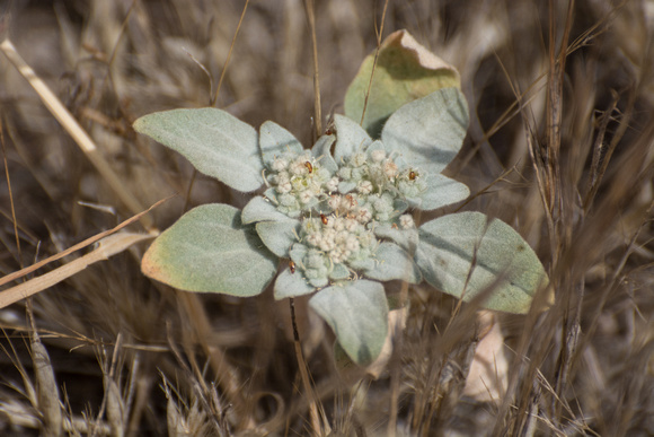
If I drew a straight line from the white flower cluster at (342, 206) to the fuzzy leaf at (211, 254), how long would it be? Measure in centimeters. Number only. 3.4
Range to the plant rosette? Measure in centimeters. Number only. 20.7
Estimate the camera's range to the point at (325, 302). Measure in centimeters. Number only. 19.6
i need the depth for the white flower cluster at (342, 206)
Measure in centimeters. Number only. 20.6
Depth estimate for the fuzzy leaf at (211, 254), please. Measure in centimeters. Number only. 20.3
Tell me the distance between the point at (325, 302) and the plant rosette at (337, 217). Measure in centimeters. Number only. 2.3
